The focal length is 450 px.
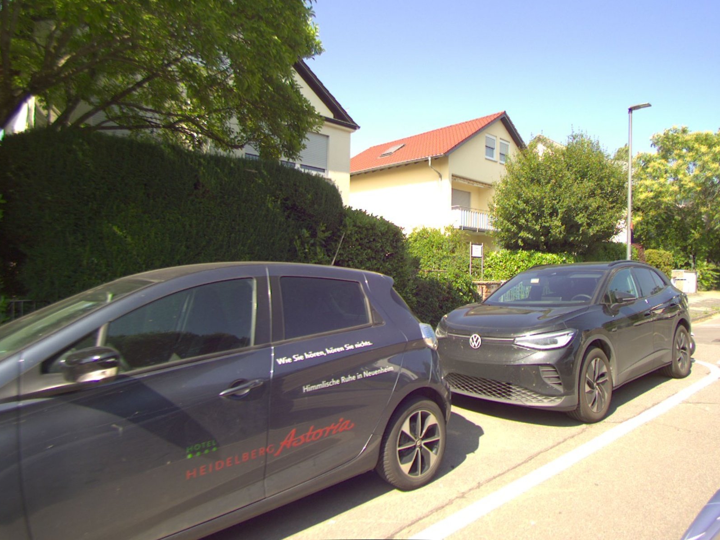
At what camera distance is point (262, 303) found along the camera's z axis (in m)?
2.60

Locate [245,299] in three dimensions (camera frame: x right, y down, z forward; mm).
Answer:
(-640, 156, 2537)

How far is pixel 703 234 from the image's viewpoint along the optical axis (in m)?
27.5

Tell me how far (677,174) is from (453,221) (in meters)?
16.3

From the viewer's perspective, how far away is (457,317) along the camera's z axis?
5.21 m

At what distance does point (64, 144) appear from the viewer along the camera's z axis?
19.4ft

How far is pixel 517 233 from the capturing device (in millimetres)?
15995

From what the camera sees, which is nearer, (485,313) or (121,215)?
(485,313)

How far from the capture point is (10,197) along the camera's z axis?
583 centimetres

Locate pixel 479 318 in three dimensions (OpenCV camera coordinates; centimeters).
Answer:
(132, 51, 488)

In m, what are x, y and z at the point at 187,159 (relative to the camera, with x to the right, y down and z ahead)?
(-2.57, -1.59, 6.78)

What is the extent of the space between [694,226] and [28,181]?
3434 centimetres

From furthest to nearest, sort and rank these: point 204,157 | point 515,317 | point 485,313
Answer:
point 204,157 → point 485,313 → point 515,317

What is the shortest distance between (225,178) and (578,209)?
1199cm

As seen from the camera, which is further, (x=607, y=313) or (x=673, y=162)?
(x=673, y=162)

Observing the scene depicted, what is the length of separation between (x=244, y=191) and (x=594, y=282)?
5280 mm

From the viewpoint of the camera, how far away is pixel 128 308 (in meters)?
2.16

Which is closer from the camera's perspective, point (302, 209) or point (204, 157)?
point (204, 157)

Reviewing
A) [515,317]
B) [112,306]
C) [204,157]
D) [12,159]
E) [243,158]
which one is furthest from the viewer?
[243,158]

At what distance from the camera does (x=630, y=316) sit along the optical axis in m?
4.86

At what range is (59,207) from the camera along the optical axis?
5865 mm

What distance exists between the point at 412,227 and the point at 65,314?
22085mm

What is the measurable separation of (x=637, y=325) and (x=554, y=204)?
1089 centimetres
